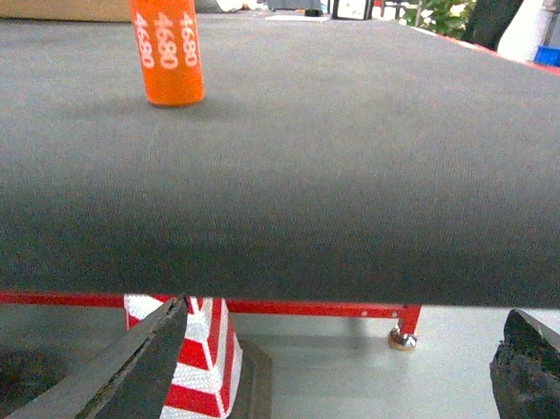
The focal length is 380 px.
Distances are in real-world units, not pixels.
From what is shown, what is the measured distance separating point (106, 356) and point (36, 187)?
17.9 cm

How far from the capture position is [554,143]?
10.39 inches

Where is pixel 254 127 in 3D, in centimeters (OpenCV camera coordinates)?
(-1.9, -6.0, 28.5)

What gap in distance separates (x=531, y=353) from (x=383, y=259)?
0.124 meters

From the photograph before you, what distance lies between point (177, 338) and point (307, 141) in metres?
0.190

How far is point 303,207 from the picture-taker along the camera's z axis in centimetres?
21.0

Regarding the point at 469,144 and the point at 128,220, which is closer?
the point at 128,220

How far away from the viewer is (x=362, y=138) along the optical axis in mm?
266

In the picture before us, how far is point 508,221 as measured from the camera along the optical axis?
20.6 centimetres

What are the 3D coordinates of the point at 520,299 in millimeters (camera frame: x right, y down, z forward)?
(141, 53, 216)

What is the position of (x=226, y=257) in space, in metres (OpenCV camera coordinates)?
(-0.029, 0.026, 0.207)

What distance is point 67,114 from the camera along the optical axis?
1.003ft

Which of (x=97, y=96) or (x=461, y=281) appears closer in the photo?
(x=461, y=281)

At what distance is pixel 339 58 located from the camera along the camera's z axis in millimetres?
561

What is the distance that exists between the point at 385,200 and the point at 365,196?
11 millimetres

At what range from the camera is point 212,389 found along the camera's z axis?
0.753 m

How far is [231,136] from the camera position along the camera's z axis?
0.268m

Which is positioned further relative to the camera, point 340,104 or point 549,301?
point 340,104

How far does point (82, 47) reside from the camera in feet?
2.146

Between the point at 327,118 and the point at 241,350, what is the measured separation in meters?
0.757

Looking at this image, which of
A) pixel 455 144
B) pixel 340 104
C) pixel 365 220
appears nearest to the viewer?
pixel 365 220

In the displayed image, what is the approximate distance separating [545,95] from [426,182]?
0.268m

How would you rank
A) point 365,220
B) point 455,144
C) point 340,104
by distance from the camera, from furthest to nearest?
point 340,104
point 455,144
point 365,220
